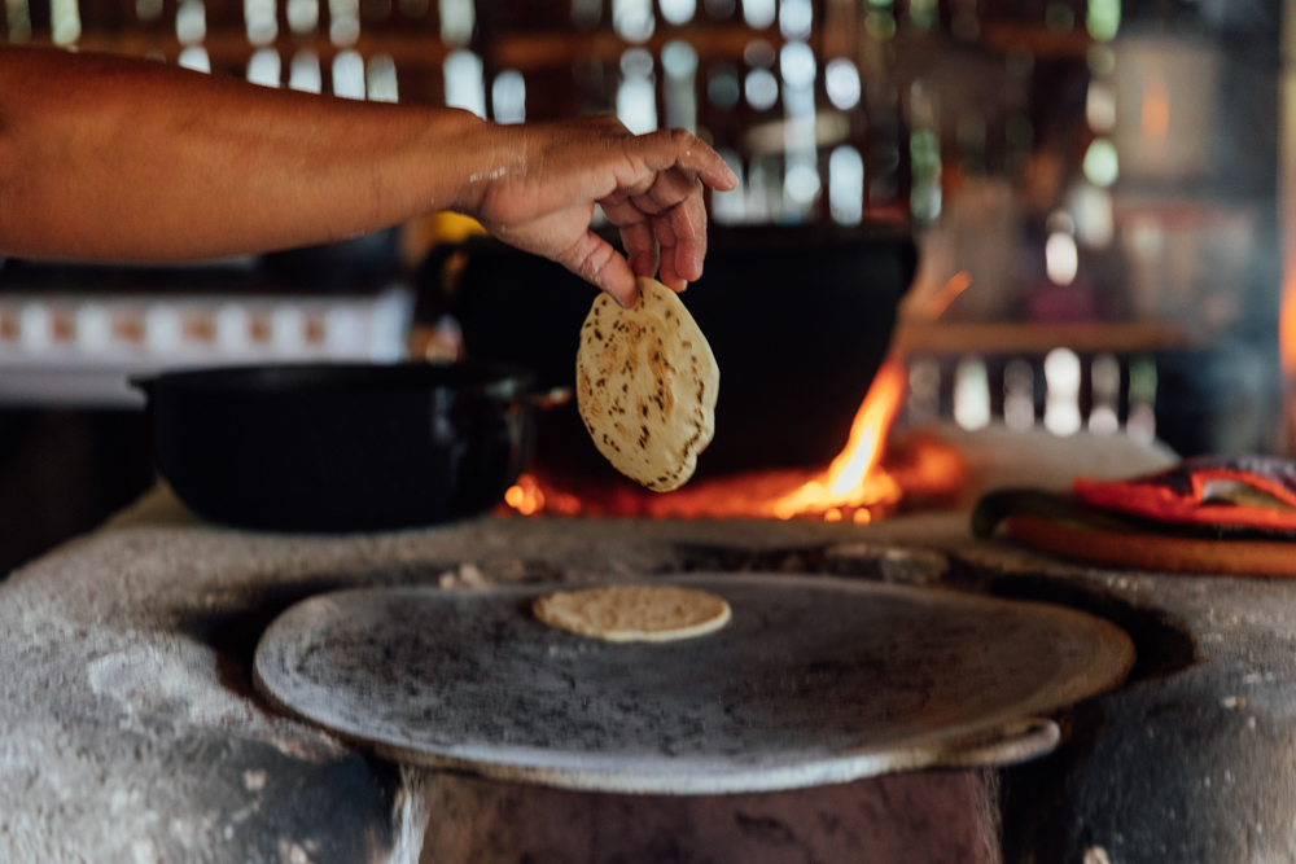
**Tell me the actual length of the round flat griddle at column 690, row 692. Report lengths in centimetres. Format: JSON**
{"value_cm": 51.7}

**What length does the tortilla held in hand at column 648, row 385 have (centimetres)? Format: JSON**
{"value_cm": 13.8}

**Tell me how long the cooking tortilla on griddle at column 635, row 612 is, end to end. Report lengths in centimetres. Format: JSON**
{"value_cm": 13.0}

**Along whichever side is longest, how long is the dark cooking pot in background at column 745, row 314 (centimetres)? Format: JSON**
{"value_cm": 38.2}

